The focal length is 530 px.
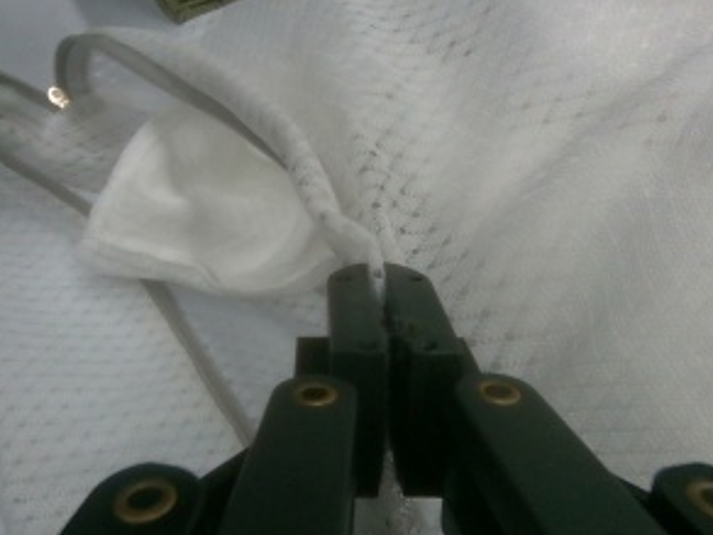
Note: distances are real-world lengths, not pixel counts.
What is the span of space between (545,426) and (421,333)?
0.081 ft

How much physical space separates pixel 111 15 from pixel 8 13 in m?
0.05

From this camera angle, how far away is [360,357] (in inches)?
3.18

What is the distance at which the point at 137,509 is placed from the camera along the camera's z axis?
0.06 metres

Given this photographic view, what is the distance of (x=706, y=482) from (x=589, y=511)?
0.056ft

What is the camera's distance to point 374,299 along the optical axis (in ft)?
0.33

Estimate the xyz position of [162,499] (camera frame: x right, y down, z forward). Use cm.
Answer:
(-2.2, 2.6, 5.8)

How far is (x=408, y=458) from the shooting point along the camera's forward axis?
0.08 m

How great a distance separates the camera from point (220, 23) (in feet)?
0.91

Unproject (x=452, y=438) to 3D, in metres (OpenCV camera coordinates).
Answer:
(0.013, 0.024, 0.075)

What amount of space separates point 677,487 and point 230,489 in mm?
51

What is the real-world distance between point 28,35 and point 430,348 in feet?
0.94

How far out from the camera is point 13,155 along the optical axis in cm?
20.5

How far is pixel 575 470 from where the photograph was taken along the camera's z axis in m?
0.06

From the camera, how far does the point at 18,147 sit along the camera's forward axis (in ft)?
0.67

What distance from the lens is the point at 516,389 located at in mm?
74

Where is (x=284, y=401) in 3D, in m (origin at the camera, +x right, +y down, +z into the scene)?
(-0.010, 0.018, 0.070)

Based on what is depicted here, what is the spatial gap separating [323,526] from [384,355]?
0.03 m
